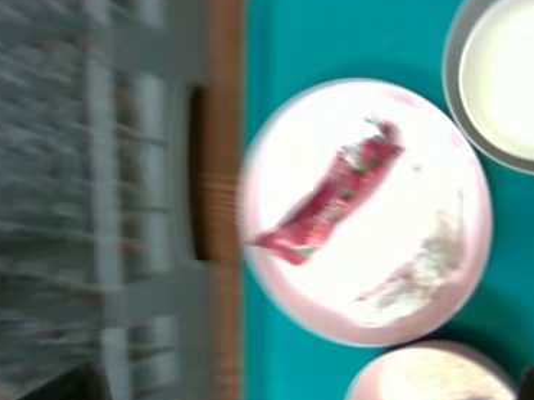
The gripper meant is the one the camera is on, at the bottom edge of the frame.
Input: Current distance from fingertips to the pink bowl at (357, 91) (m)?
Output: ~0.255 m
